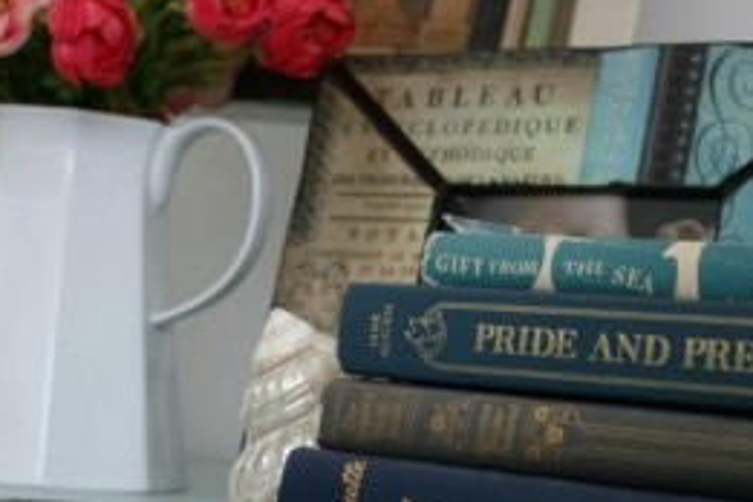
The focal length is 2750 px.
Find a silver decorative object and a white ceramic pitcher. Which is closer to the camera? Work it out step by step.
Silver decorative object: pixel (278, 414), depth ≈ 129.3 cm
White ceramic pitcher: pixel (62, 298), depth ≈ 147.8 cm
Comparison: 129.3 < 147.8
Closer: silver decorative object
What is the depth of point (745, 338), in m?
1.091
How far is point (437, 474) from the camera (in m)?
1.133
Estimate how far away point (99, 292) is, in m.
1.491
